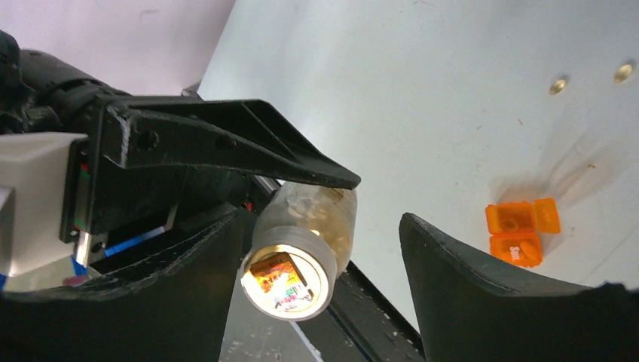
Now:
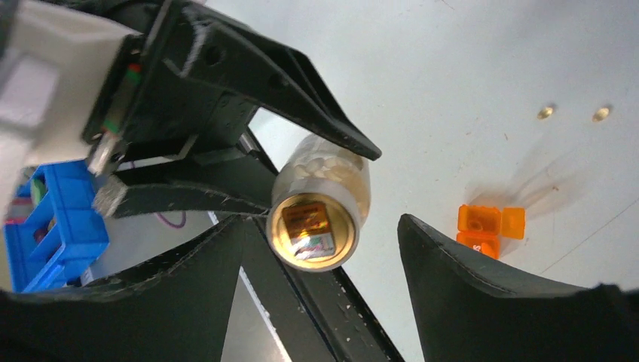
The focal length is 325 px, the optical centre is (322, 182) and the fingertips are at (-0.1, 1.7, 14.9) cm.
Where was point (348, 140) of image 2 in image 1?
[317, 176]
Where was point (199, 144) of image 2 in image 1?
[184, 211]
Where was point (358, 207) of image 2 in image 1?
[334, 245]
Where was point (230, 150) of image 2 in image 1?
[220, 207]
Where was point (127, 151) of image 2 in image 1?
[108, 238]
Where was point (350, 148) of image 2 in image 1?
[322, 184]
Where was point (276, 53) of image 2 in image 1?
[232, 111]
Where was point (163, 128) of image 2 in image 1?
[133, 210]
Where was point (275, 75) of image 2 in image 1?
[220, 137]
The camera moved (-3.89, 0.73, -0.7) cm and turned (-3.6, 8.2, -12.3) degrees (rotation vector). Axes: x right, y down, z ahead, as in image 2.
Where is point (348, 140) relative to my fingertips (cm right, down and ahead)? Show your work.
Same point in image 1: (317, 176)
Lens distortion: small
Without the rotation = (317, 176) rotated by (3.6, -8.2, 12.3) degrees = (274, 149)
Parallax in x = 274 - 348 = -74 px
Pixels from centre = 274 - 322 = -48 px
Depth = (focal length * move right - pixels from centre * move ahead) / parallax = (325 * (-3.89) - (-48) * (-0.7)) / (-74) = (-1264.25 - 33.6) / (-74) = -1297.85 / (-74) = 17.5 cm
Right of the camera = (x - centre x) * depth / focal length = (348 - 322) * 17.5 / 325 = 1.4 cm
Down from the camera = (y - centre y) * depth / focal length = (140 - 182) * 17.5 / 325 = -2.3 cm
Offset = (right, down, depth) - fingertips = (1.4, -2.3, 17.5) - (-0.1, 1.7, 14.9) = (1.5, -4.0, 2.6) cm
Would closing now pinch that exact spot? no
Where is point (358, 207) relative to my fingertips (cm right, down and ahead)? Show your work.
Same point in image 1: (334, 245)
Lens distortion: small
Without the rotation = (334, 245) rotated by (3.6, -8.2, 12.3) degrees = (276, 221)
Parallax in x = 276 - 358 = -82 px
Pixels from centre = 276 - 322 = -46 px
Depth = (focal length * move right - pixels from centre * move ahead) / parallax = (325 * (-3.89) - (-46) * (-0.7)) / (-82) = (-1264.25 - 32.2) / (-82) = -1296.45 / (-82) = 15.8 cm
Right of the camera = (x - centre x) * depth / focal length = (358 - 322) * 15.8 / 325 = 1.8 cm
Down from the camera = (y - centre y) * depth / focal length = (207 - 182) * 15.8 / 325 = 1.2 cm
Offset = (right, down, depth) - fingertips = (1.8, 1.2, 15.8) - (-0.1, 1.7, 14.9) = (1.9, -0.5, 0.9) cm
Would closing now pinch that exact spot? maybe
